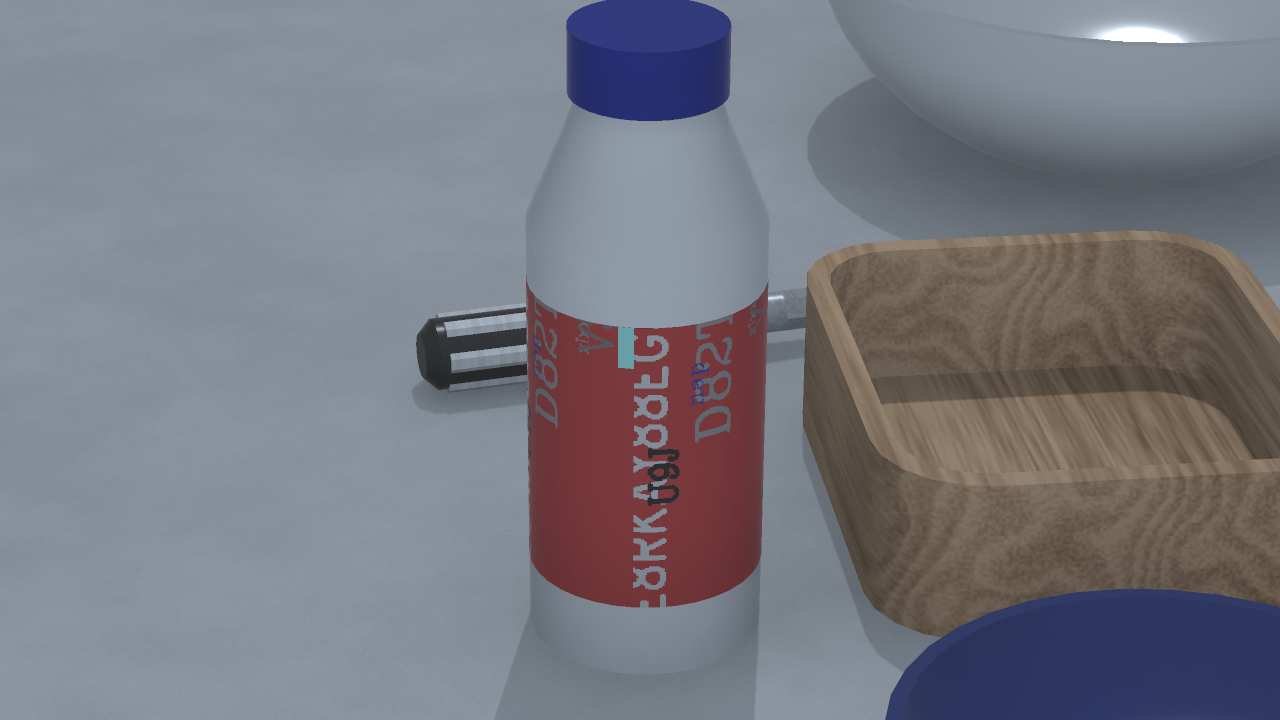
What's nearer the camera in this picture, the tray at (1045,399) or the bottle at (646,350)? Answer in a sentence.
The bottle is nearer the lens.

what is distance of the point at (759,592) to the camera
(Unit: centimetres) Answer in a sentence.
I'd say 59.6cm.

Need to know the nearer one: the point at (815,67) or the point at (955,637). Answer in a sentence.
Pretty sure it's the point at (955,637).

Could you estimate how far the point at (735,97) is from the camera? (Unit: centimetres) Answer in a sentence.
It's about 85.6cm away.

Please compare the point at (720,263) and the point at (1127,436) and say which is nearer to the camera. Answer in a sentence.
The nearer one is the point at (720,263).

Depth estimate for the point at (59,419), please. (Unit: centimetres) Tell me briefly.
Somewhere near 67.6cm.

